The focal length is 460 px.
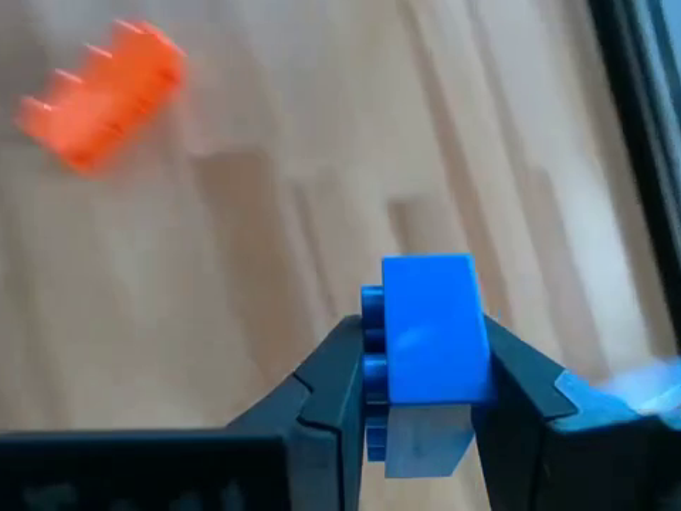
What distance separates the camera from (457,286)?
0.090m

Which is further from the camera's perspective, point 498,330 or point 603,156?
point 603,156

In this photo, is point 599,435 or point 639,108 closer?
point 599,435

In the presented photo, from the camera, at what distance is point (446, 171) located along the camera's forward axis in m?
0.272

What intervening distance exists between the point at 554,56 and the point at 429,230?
15.6cm

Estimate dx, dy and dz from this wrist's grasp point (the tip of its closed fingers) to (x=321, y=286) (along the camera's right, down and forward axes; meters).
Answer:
(-0.027, -0.003, 0.136)

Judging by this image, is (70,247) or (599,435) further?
(70,247)

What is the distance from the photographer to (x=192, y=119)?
0.759ft

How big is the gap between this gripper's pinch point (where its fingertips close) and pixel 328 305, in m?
0.139

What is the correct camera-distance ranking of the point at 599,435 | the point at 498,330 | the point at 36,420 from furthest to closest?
the point at 36,420, the point at 498,330, the point at 599,435

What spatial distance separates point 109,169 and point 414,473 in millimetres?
188

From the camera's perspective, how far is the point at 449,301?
88mm

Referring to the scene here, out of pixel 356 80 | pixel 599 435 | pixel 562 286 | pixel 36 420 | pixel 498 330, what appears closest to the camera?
pixel 599 435

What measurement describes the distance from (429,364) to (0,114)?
0.222m

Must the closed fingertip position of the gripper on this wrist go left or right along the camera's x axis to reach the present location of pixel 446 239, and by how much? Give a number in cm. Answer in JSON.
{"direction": "right", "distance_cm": 4.5}

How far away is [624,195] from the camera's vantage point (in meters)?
0.313

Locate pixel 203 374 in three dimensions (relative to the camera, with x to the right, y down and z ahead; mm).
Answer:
(-65, 57, 225)

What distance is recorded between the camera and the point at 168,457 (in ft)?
0.121

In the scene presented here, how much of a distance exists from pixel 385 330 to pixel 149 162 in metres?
0.179

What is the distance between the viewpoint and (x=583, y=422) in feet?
0.192

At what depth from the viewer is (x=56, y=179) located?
0.698ft

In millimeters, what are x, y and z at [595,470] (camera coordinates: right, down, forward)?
(28, 24, 49)

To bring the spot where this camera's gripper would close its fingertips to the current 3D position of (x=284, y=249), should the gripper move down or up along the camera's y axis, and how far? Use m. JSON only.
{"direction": "up", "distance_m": 0.022}

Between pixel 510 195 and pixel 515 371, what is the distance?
0.758 ft

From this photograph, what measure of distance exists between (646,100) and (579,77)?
53 millimetres

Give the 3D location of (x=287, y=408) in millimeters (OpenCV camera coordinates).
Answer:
(-7, 21, 65)

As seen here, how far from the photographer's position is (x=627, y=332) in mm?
304
